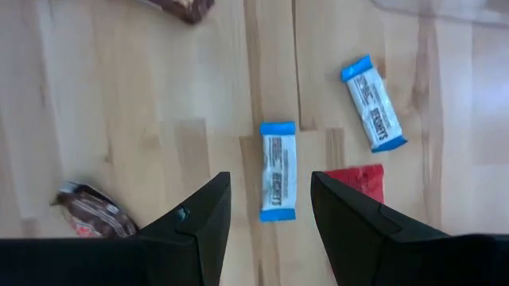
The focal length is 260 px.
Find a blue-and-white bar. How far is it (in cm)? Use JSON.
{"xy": [278, 182], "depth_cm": 23.8}
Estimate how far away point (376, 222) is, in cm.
6.5
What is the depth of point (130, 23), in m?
0.23
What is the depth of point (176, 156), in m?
0.24
